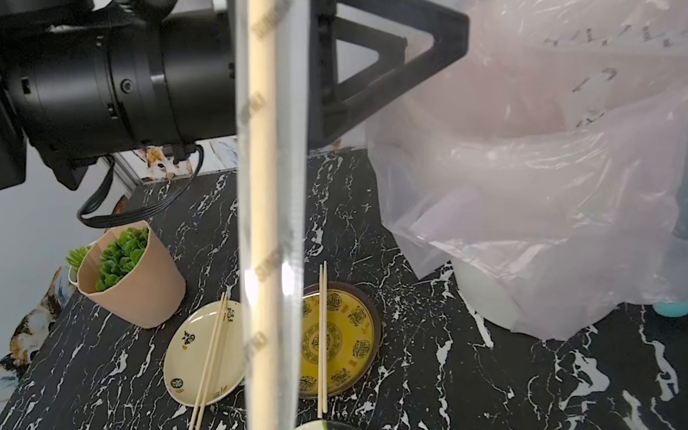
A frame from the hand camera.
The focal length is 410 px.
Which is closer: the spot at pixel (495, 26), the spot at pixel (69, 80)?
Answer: It looks like the spot at pixel (69, 80) is nearer.
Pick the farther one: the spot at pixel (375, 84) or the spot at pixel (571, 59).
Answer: I think the spot at pixel (571, 59).
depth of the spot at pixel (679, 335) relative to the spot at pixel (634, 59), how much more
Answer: 9.7 centimeters.
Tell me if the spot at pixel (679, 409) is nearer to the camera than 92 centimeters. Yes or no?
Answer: Yes.
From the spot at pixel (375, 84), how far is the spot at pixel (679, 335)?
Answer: Estimated: 38.8 centimeters.
